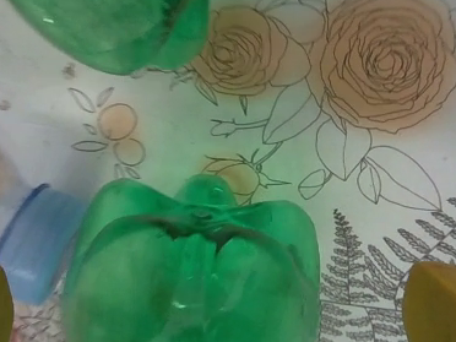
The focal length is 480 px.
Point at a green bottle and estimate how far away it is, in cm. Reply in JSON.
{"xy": [179, 249], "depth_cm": 10.1}
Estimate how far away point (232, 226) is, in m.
0.107
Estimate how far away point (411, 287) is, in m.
0.092
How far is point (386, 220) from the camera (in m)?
0.139
